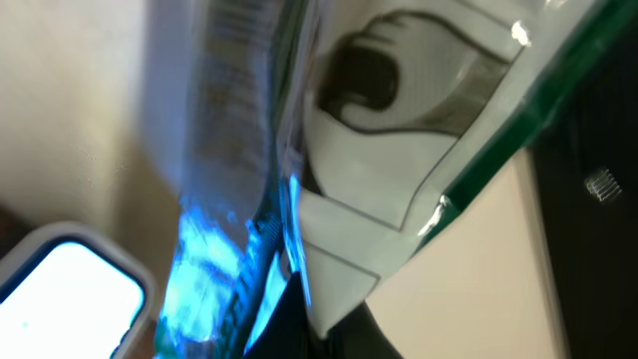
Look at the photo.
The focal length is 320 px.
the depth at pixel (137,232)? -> 26.9 centimetres
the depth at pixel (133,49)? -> 19.7 centimetres
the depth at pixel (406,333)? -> 33.5 centimetres
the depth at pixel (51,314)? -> 18.1 centimetres
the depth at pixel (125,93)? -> 20.9 centimetres
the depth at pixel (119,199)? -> 25.2 centimetres
